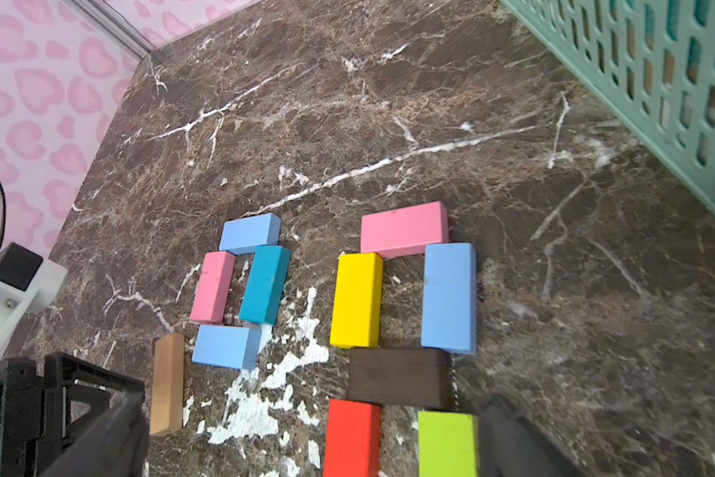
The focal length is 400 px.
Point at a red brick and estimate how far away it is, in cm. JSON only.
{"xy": [352, 463], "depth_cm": 23.8}
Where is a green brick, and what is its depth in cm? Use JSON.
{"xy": [446, 476], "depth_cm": 20.9}
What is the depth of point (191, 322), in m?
0.387
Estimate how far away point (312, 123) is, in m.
0.413
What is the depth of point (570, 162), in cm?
25.4
